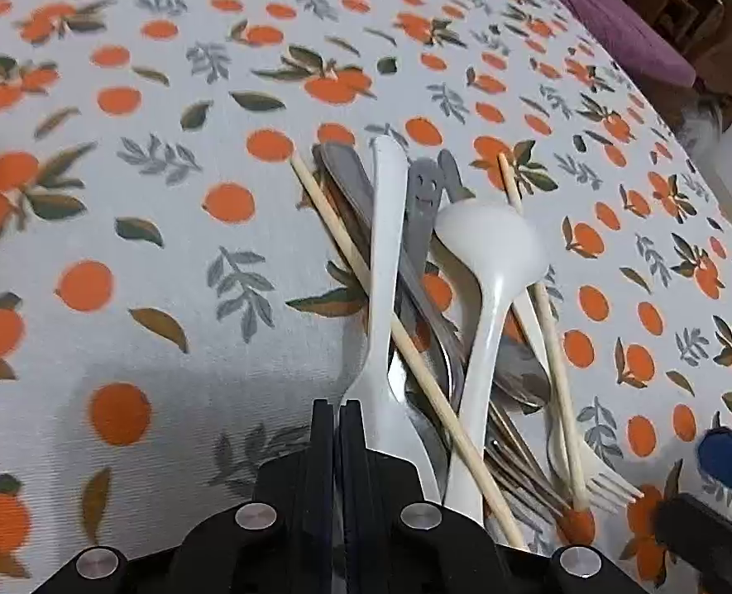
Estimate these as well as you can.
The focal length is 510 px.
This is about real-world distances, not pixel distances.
I'm wondering how far pixel (641,534) is from pixel (102,471).
~21.4 centimeters.
what is distance of pixel (102,471) to the camera
~13.4 centimeters.
From pixel (409,206), how far is pixel (338,183)?
~3.3 centimeters.
What's the distance from my viewpoint to pixel (338,183)?
~21.4 centimeters.
Give me the depth of pixel (675,279).
~28.1 centimeters.
